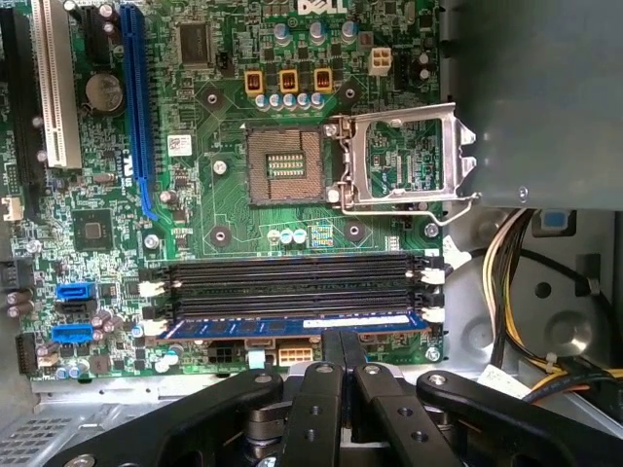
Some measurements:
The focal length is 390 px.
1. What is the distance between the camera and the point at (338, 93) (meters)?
0.207 m
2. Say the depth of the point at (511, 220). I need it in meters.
0.203 m
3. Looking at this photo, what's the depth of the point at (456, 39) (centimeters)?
20.9 cm
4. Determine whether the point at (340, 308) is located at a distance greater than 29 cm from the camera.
no
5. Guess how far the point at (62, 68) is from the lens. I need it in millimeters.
197 mm
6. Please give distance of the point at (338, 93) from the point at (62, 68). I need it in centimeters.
14.4 cm
